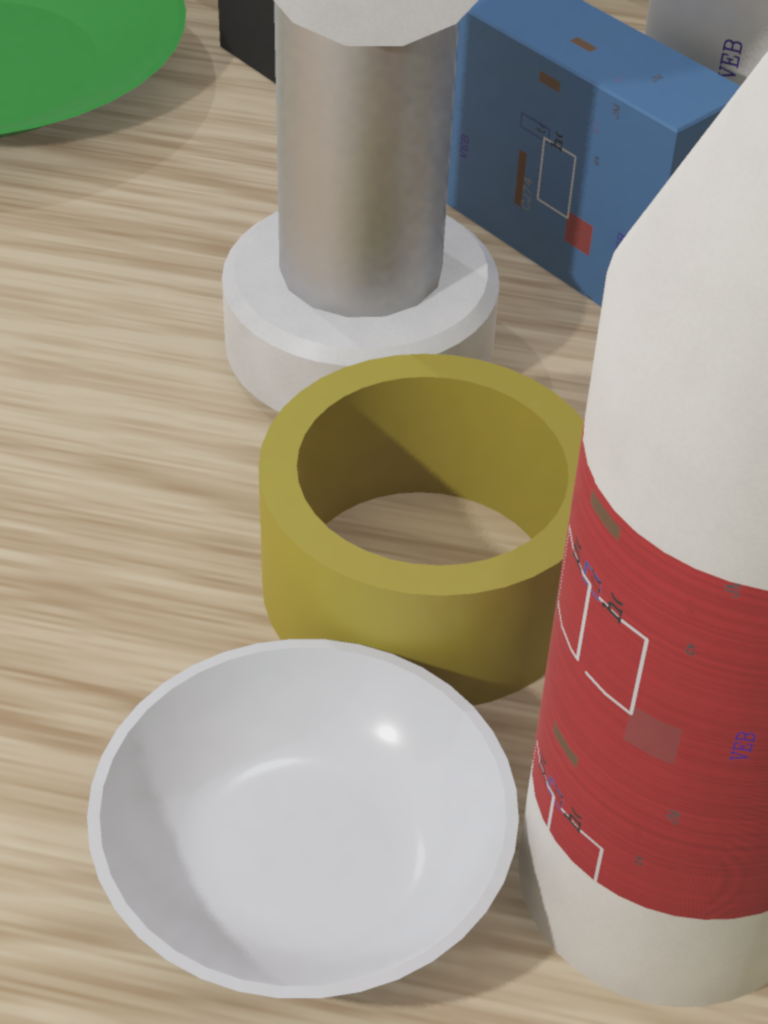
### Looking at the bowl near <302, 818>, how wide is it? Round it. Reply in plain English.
Just about 4 in.

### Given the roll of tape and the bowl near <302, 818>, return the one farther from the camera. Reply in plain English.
The farther one is the roll of tape.

